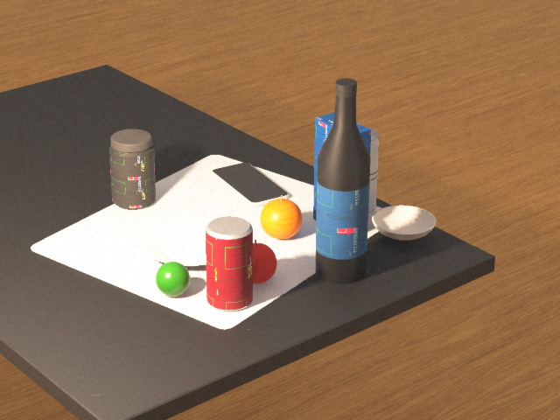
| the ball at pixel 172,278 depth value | 195 cm |
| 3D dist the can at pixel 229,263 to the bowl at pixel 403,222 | 39 cm |
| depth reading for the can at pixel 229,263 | 191 cm |
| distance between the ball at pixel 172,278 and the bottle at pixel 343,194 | 27 cm |
